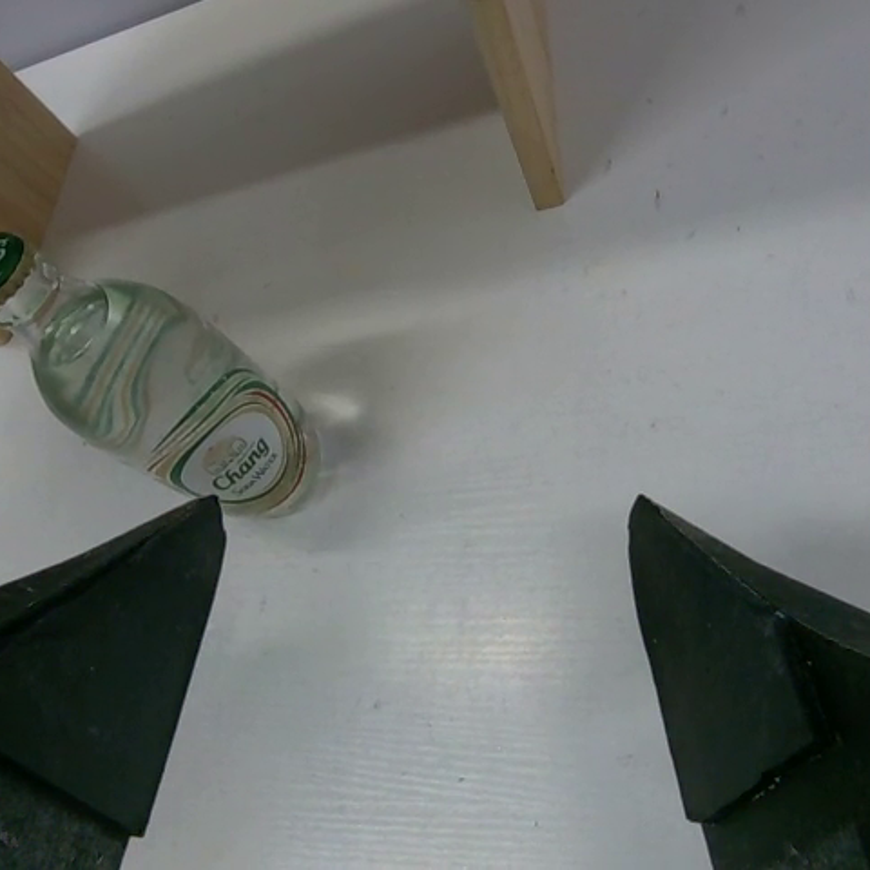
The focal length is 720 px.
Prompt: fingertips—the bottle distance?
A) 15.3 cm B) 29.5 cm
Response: A

